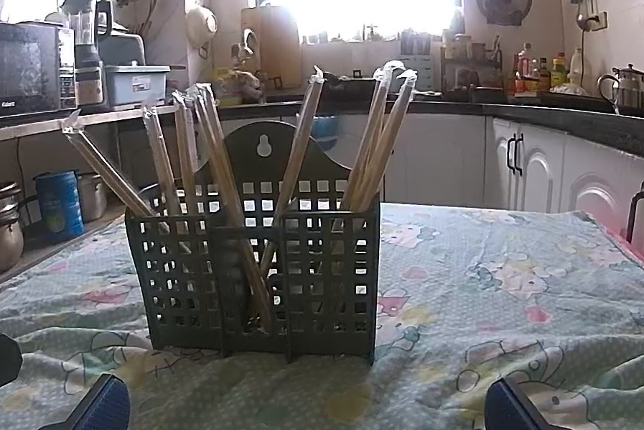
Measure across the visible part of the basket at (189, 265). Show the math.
Physical size: about 17.5 cm
Edges: (247, 350), (257, 122)
Size in the image = sqrt((257 - 247)^2 + (350 - 122)^2) = 228 px
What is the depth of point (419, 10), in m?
2.013
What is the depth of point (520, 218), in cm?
62.7
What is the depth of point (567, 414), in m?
0.222
